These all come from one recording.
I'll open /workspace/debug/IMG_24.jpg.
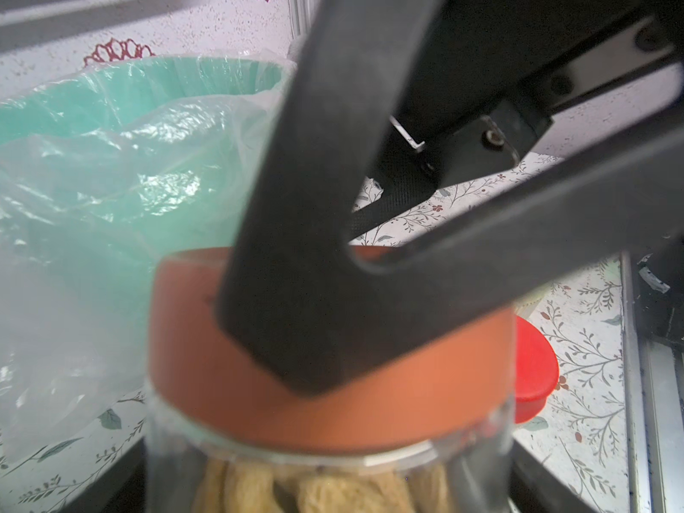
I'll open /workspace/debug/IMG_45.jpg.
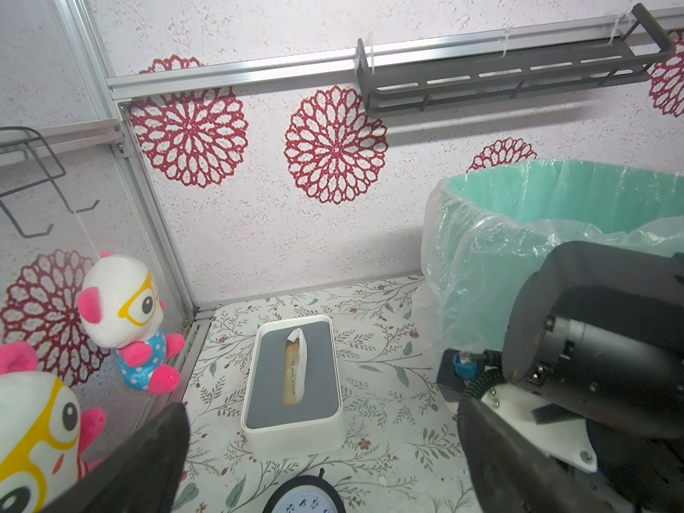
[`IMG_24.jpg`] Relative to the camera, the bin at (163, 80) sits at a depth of 0.271 metres.
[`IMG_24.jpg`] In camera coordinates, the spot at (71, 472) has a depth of 0.271 metres.
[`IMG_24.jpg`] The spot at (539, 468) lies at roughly 0.070 metres from the camera.
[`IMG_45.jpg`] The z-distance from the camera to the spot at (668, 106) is 0.622 metres.
